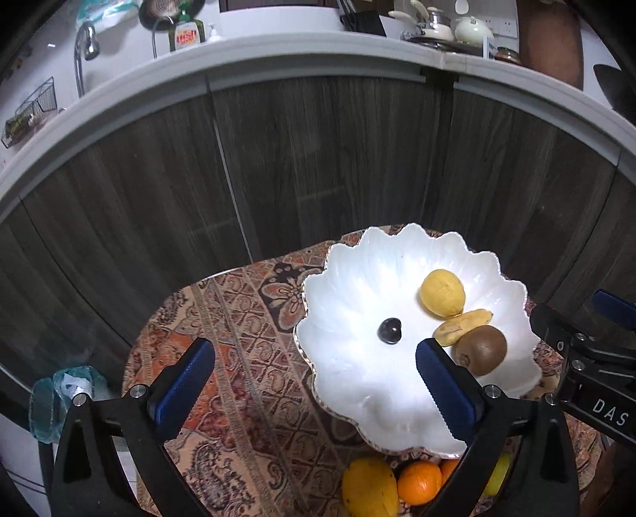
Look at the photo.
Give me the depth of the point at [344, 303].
28.9 cm
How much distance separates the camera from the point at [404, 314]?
29.2 cm
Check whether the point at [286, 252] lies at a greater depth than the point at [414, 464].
yes
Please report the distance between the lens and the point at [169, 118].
25.0 cm
